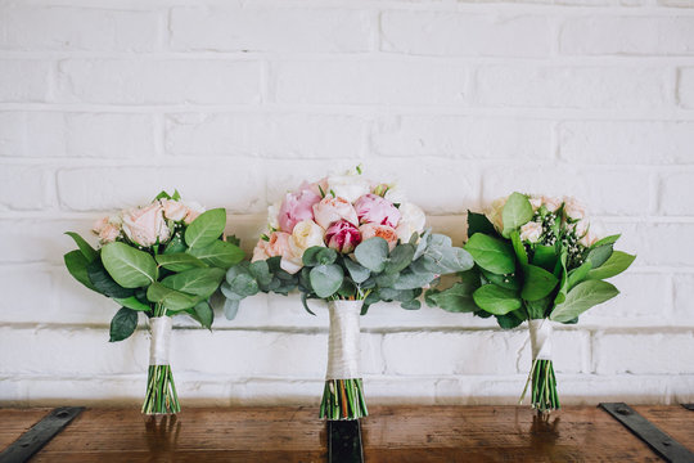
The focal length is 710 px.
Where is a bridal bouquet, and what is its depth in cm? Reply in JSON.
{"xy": [345, 266], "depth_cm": 93.6}
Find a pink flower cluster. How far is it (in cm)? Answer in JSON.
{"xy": [336, 219], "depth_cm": 91.6}
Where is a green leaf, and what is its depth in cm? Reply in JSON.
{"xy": [582, 300], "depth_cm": 99.2}
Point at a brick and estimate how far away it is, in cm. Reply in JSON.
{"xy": [158, 179], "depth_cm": 109.8}
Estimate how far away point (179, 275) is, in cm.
99.1
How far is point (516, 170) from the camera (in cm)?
111.2
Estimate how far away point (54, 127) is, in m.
1.093
